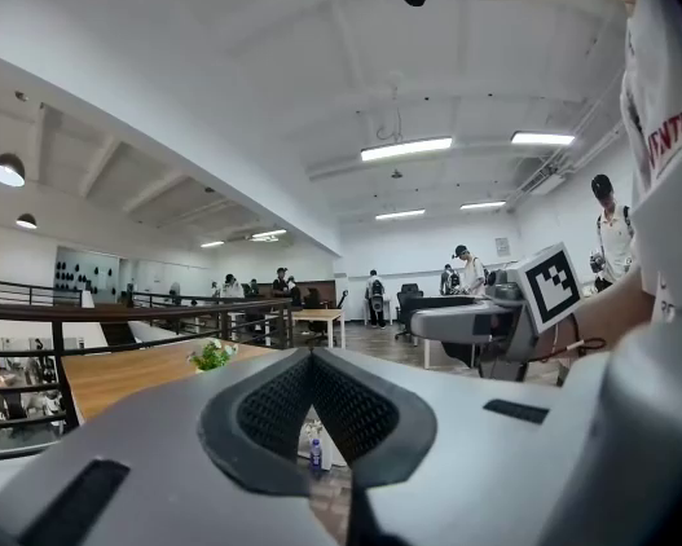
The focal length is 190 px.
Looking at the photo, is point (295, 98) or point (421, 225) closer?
point (295, 98)

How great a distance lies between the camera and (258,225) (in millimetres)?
5710

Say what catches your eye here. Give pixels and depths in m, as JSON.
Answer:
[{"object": "flower", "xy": [211, 356], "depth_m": 0.570}]

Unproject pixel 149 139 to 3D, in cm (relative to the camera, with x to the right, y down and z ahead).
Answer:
(-127.3, -89.7, 75.3)

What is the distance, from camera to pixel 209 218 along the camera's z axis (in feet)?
15.604

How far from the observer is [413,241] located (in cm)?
577.5

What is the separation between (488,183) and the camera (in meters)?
4.230

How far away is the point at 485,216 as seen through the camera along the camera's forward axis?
5525 mm

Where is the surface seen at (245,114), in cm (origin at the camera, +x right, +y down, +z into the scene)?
(-109.6, -190.2, 171.2)

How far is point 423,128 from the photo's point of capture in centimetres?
267.8

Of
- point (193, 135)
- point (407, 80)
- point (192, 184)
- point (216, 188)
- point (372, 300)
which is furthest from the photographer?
point (372, 300)

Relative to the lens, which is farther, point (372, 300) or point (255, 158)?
point (372, 300)

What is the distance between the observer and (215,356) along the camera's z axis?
571mm

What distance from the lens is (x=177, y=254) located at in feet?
16.052

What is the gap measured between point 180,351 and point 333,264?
5.207 metres

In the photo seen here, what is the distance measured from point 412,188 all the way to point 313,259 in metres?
3.446

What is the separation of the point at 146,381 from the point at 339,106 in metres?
3.332

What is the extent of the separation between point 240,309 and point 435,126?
389.5 cm
